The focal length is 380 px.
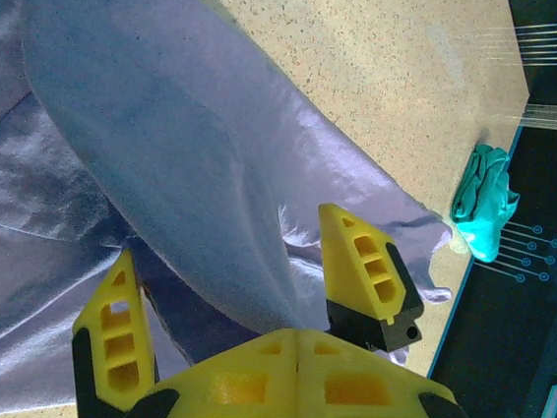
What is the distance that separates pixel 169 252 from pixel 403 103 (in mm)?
373

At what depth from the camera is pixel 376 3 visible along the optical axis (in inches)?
14.12

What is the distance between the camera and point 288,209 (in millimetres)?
331

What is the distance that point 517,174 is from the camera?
845 millimetres

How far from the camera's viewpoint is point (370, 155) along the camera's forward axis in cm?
41.7

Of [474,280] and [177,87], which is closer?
[177,87]

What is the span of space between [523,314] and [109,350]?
33.34 inches

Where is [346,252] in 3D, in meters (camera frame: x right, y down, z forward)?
(0.033, 0.021, 0.186)

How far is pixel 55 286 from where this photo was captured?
21.4 centimetres

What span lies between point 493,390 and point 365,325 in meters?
0.76

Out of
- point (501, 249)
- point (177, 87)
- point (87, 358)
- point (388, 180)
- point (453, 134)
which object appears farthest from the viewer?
point (501, 249)

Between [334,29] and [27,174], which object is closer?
[27,174]

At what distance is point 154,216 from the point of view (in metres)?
0.16

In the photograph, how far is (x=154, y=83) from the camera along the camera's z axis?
22.0 cm

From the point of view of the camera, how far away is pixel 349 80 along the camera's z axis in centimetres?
35.9

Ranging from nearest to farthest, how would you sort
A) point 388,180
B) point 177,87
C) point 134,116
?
point 134,116 → point 177,87 → point 388,180

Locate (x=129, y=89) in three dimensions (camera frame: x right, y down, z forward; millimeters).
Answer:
(-79, -63, 205)

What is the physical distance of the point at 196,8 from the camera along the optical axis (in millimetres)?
231

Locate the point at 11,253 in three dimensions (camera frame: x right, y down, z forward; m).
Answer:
(-0.135, 0.022, 0.196)

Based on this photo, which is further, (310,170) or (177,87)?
(310,170)

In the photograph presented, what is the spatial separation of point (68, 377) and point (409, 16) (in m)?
0.44

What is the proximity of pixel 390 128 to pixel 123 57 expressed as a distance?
309 mm

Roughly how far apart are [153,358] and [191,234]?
5.2cm
